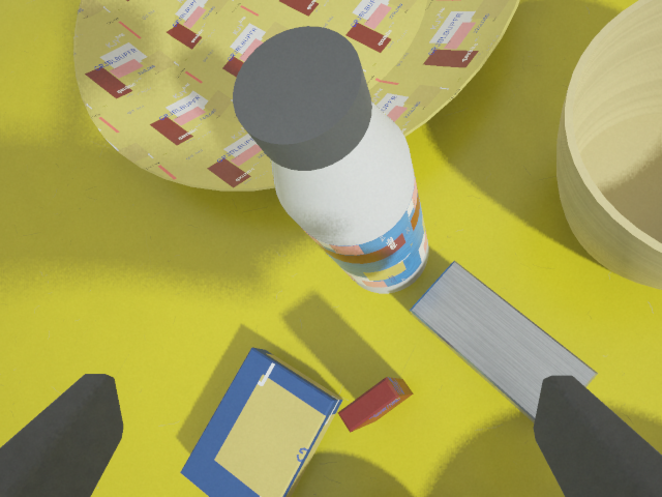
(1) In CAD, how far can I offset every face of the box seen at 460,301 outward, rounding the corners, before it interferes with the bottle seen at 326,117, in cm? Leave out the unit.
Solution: 1.0
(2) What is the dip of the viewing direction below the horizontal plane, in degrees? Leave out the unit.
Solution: 68
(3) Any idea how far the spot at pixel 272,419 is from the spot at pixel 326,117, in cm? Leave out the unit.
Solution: 14.7
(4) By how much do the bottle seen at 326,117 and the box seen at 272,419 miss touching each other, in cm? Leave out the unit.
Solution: 5.0
